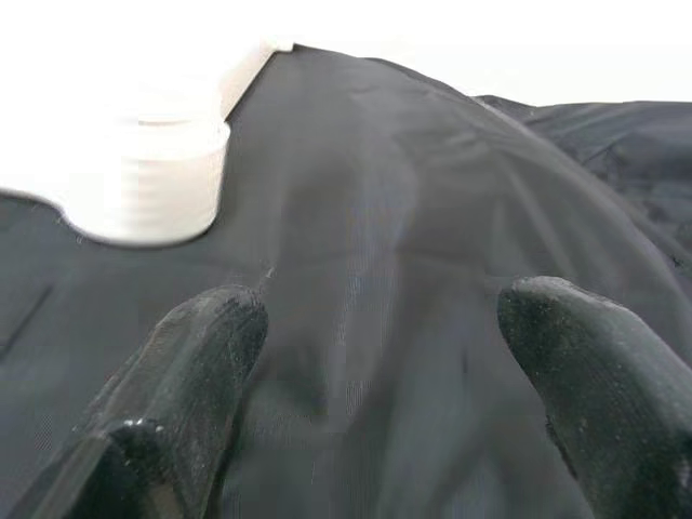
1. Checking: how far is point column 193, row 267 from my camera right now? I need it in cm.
15.7
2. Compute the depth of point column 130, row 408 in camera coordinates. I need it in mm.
63
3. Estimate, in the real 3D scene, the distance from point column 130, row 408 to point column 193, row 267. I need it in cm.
9.8
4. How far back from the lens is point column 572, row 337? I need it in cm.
7.6
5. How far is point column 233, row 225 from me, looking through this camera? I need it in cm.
17.8
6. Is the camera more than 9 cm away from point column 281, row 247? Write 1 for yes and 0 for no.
1
